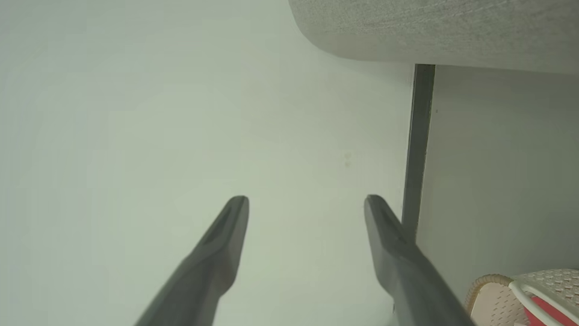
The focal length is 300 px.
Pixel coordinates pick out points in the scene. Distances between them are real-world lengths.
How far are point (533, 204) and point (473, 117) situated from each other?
0.20m

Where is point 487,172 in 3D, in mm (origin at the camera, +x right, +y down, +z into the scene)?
(373, 16, 518)

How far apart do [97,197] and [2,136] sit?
0.17m

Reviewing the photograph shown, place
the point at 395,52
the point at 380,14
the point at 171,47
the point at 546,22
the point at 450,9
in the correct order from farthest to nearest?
the point at 171,47 → the point at 395,52 → the point at 380,14 → the point at 450,9 → the point at 546,22

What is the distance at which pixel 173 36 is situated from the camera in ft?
1.72

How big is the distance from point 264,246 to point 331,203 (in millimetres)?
192

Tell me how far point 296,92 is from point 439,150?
0.35 metres

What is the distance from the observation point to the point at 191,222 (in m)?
0.65

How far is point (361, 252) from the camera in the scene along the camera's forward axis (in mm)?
755

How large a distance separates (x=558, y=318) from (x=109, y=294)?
2.662ft

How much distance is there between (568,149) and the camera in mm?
372

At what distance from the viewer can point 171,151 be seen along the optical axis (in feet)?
1.94

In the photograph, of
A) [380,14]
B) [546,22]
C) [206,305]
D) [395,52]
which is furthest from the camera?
[395,52]

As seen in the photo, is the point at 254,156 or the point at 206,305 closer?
the point at 206,305

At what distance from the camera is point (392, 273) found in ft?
0.25

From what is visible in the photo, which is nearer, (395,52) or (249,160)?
(395,52)

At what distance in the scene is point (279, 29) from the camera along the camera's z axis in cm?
54.9

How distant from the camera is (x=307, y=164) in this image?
0.65 meters

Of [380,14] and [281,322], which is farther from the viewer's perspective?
[281,322]

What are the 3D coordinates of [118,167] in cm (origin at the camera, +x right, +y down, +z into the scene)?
(-31.9, 1.0, 58.2)

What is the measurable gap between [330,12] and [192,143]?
1.251 feet

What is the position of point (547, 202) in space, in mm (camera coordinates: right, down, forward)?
(396, 58, 405)

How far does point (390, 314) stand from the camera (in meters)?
0.86
